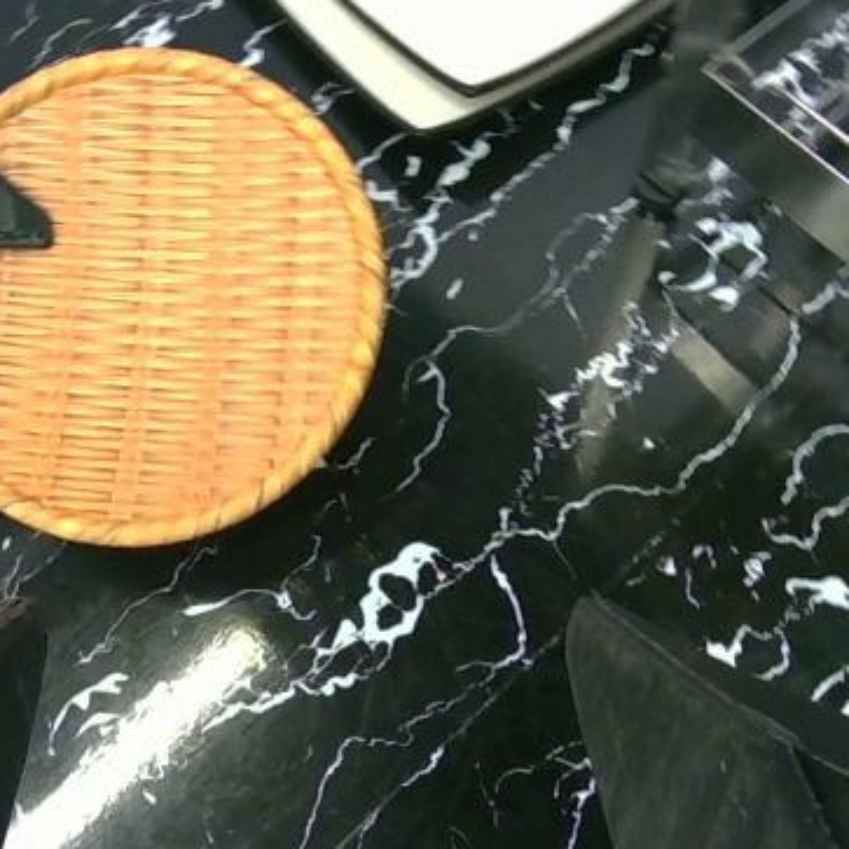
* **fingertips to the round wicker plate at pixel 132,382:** 8 in
